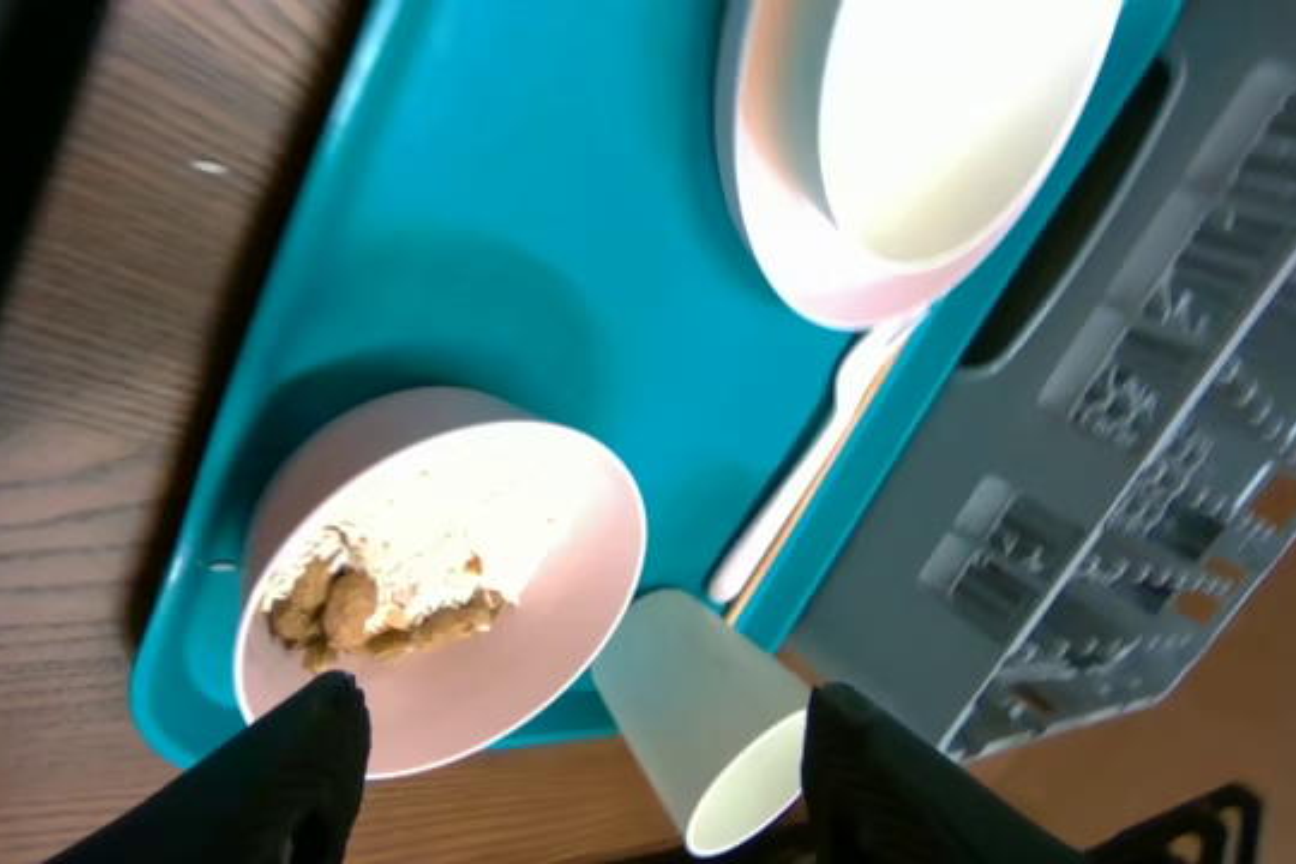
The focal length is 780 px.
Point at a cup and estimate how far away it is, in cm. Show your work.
Location: (706, 699)
Endpoints: (649, 597), (776, 817)
Size in pixels = sqrt((776 - 649)^2 + (817 - 597)^2) = 254 px
True size: about 10.2 cm
Distance = focal length * true size / size in pixels = 780 * 10.2 / 254 = 31.3 cm
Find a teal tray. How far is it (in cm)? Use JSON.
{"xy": [514, 260], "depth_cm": 22.2}
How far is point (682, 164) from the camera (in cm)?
23.7
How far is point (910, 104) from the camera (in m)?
0.270
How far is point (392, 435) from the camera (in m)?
0.192
